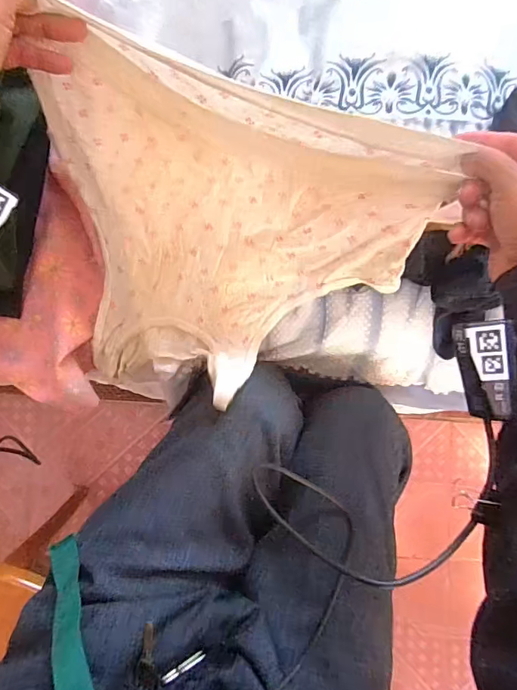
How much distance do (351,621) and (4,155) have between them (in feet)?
1.805

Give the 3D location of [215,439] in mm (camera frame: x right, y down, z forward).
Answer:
(-46, 97, 467)

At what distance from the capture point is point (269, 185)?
0.461 m

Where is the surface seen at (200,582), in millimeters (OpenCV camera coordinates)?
(-59, 237, 452)

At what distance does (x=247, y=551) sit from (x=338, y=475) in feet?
0.402

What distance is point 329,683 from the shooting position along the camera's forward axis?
42.2 cm

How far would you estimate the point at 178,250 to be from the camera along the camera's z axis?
0.486m

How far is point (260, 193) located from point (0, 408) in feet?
2.479

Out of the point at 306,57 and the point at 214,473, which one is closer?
the point at 214,473

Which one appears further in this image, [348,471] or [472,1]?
[472,1]

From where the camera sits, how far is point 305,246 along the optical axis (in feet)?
1.590

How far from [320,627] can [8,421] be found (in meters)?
0.763

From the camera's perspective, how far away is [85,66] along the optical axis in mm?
373

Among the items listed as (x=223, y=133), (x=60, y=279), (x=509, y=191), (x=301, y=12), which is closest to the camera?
(x=509, y=191)

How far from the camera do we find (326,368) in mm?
577

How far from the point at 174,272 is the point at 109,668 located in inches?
14.78

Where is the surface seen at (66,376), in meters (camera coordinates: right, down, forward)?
(-0.211, 0.034, 0.483)

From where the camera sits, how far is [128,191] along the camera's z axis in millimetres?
451

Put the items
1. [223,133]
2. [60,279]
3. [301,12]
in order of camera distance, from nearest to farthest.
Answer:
[223,133]
[60,279]
[301,12]

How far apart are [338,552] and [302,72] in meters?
0.522

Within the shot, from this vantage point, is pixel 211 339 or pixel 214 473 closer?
pixel 214 473

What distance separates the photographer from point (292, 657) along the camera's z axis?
42.8cm

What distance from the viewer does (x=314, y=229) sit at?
0.472 metres
